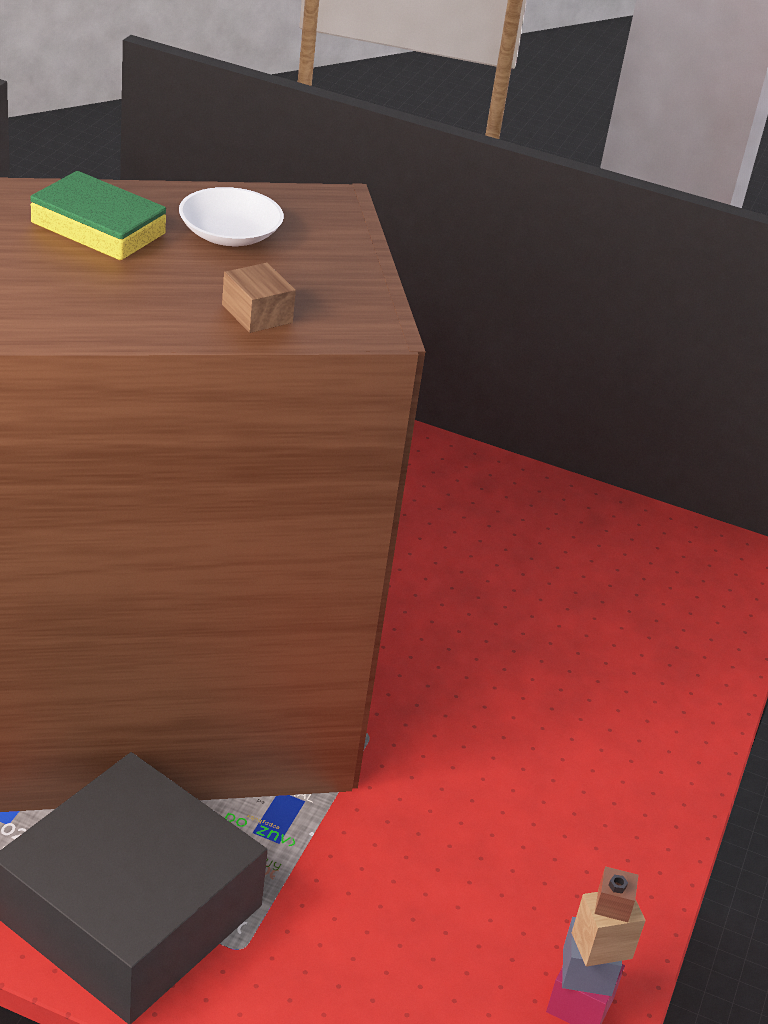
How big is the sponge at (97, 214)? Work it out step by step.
Physical size ≈ 10.3 cm
Edges: (39, 191), (155, 238)
Size in the image = √((155 - 39)² + (238 - 191)²) = 125 px
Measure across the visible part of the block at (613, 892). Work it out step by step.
Physical size ≈ 2.9 cm
Edges: (598, 889), (634, 898)
Size in the image = √((634 - 598)² + (898 - 889)²) = 37 px
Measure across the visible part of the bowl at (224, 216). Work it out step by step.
Physical size ≈ 8.5 cm
Edges: (181, 216), (282, 216)
Size in the image = 282 - 181 = 101 px
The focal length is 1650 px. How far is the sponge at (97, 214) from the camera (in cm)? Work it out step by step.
Depth = focal length · physical size / size in the image = 1650 · 10.3 / 125 = 136.0 cm
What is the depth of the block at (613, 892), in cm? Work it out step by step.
Depth = focal length · physical size / size in the image = 1650 · 2.9 / 37 = 129.3 cm
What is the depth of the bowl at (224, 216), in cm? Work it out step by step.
Depth = focal length · physical size / size in the image = 1650 · 8.5 / 101 = 138.9 cm
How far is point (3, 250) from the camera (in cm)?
134.0
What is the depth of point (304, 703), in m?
1.51
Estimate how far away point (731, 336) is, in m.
1.87
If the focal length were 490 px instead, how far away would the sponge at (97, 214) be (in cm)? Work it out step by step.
Depth = focal length · physical size / size in the image = 490 · 10.3 / 125 = 40.4 cm
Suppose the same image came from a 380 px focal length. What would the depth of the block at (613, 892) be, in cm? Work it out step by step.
Depth = focal length · physical size / size in the image = 380 · 2.9 / 37 = 29.8 cm
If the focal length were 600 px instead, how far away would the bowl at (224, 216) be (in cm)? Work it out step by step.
Depth = focal length · physical size / size in the image = 600 · 8.5 / 101 = 50.5 cm
